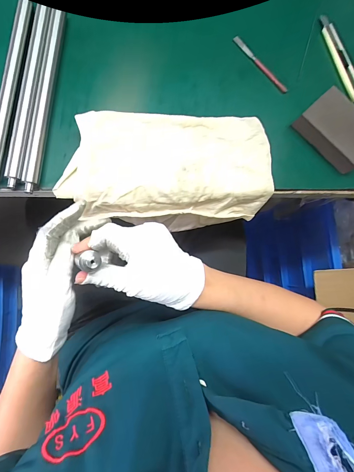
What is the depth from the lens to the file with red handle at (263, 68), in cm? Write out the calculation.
Edges: (234, 37), (286, 93)
Actual span across the line of sight: about 10.6 cm
Span in the image = sqrt((286 - 234)^2 + (93 - 37)^2) = 76 px
Focal length: about 260 px
Distance from the camera = focal length * actual span / span in the image = 260 * 10.6 / 76 = 36.3 cm
